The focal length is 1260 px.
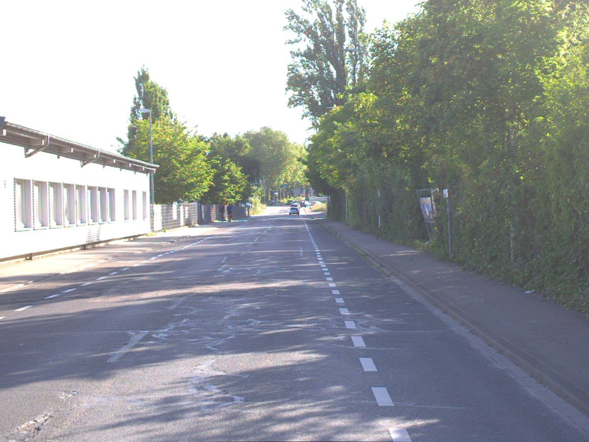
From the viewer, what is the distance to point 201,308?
58.6ft

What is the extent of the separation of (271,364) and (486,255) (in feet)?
55.7

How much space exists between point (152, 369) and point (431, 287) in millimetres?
11602

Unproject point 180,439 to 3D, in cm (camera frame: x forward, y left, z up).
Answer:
(813, 73, -140)

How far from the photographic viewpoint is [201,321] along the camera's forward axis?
16.0 metres

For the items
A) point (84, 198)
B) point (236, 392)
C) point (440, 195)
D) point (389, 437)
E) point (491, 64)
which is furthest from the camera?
point (84, 198)

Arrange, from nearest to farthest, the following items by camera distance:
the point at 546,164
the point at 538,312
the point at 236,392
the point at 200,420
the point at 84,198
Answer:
the point at 200,420 → the point at 236,392 → the point at 538,312 → the point at 546,164 → the point at 84,198

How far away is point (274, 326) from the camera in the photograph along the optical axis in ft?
50.6

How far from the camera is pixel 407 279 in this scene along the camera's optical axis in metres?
24.9

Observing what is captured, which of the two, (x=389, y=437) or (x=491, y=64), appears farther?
(x=491, y=64)

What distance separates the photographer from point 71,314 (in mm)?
17634

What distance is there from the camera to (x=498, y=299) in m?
18.6

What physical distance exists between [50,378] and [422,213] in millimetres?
34164

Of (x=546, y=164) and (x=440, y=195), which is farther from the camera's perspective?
(x=440, y=195)

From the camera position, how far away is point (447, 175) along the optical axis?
1423 inches

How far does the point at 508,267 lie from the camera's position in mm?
24227

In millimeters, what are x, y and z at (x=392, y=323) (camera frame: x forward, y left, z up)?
(15698, -1220, -1270)

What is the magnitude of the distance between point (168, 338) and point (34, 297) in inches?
324

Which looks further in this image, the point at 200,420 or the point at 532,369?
the point at 532,369

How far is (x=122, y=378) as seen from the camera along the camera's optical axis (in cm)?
1097

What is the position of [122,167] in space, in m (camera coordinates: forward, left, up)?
(54.02, 7.34, 2.29)

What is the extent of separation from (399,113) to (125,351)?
82.5 feet

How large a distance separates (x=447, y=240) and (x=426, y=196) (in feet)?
26.6
